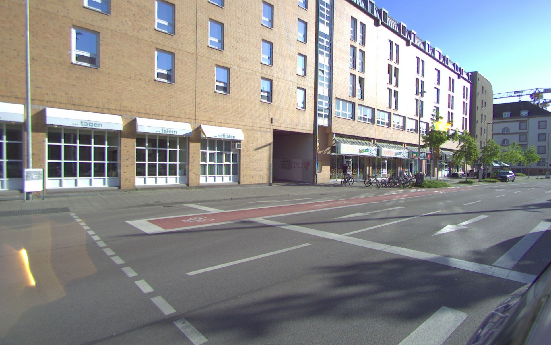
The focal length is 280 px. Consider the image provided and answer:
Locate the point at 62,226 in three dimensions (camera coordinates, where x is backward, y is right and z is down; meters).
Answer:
(-7.33, -5.38, 1.43)

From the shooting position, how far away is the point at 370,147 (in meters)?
30.5

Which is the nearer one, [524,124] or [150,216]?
[150,216]

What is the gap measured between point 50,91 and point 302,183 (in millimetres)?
17192

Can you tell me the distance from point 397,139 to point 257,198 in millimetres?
27049

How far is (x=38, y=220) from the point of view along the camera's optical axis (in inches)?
325

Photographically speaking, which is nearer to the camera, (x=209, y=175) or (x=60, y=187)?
(x=60, y=187)

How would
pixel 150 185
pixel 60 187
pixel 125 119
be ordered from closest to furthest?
pixel 60 187 → pixel 125 119 → pixel 150 185

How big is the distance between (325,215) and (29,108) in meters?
13.7

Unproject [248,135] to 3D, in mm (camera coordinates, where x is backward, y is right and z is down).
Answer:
(-20629, -1716, -2354)

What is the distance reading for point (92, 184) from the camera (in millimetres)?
14600

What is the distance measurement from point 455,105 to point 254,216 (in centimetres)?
5237

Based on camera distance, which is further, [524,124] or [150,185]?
[524,124]

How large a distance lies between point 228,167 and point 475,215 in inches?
572

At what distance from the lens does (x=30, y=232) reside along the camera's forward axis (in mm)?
6702

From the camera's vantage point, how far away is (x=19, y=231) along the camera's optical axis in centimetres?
674

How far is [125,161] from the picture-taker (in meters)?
15.4

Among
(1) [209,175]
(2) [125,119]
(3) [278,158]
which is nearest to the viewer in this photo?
(2) [125,119]

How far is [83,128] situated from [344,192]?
15458mm

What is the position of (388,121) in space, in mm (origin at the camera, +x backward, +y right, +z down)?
(-34866, 14223, -5623)

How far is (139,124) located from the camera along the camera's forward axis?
15.4 m

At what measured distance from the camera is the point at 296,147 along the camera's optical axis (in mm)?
27163

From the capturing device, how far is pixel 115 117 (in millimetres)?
14839
